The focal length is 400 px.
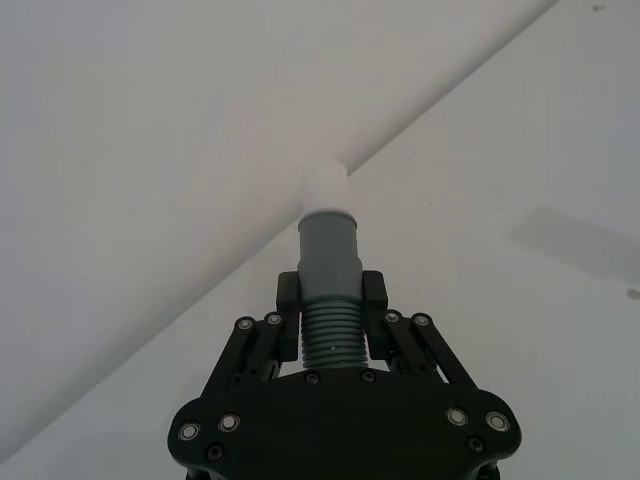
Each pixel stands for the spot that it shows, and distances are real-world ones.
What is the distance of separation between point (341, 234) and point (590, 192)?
0.558 ft

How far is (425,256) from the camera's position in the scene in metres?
0.212

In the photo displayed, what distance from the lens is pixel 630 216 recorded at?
217 mm

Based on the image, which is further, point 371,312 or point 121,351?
point 121,351

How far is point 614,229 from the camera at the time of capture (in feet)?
0.695

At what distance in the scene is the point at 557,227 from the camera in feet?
0.710

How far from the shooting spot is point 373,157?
0.879 ft

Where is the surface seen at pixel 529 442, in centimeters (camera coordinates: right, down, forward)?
(8.2, 7.8, 15.1)

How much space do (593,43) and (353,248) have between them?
0.326m

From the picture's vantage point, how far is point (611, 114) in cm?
27.2

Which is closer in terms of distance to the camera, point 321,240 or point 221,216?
point 321,240

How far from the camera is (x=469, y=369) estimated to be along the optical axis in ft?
0.559

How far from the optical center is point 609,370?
0.547 feet

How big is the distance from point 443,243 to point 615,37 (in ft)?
0.915

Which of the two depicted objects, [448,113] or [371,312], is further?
[448,113]

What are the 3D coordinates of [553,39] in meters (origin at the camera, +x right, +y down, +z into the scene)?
(0.204, -0.176, 0.338)

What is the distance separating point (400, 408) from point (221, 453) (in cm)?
4.4
